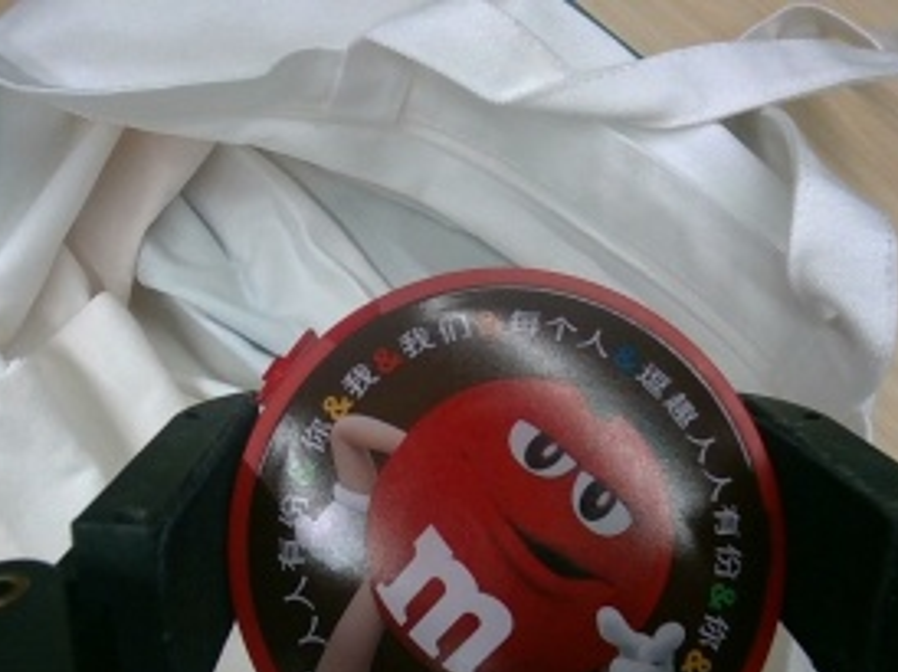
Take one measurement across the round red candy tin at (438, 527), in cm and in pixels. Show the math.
Actual size ≈ 5.9 cm
Endpoints: (233, 530), (777, 523)
Apparent size = sqrt((777 - 233)^2 + (530 - 523)^2) = 544 px
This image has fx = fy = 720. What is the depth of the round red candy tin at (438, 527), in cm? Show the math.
Distance from the camera = focal length * actual size / apparent size = 720 * 5.9 / 544 = 7.8 cm
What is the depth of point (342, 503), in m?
0.076
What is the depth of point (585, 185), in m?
0.221
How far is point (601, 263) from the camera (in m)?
0.231
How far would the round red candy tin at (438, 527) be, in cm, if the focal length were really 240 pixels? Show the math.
Distance from the camera = focal length * actual size / apparent size = 240 * 5.9 / 544 = 2.6 cm
